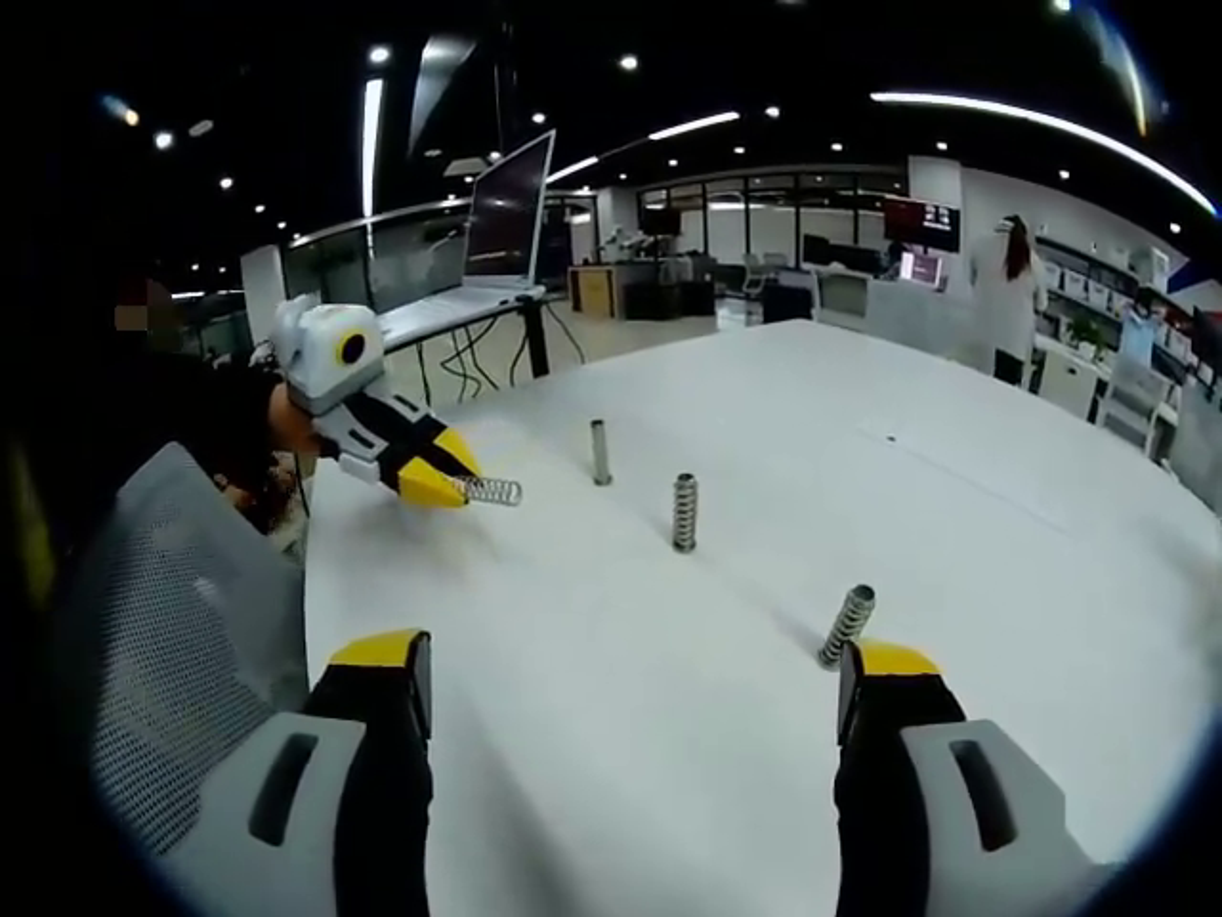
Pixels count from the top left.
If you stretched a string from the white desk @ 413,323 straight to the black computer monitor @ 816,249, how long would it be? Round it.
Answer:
Somewhere around 521 centimetres.
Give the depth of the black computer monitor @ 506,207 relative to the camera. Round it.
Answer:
Estimated at 53 centimetres.
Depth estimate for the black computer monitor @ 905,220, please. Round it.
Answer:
It's 210 centimetres away.
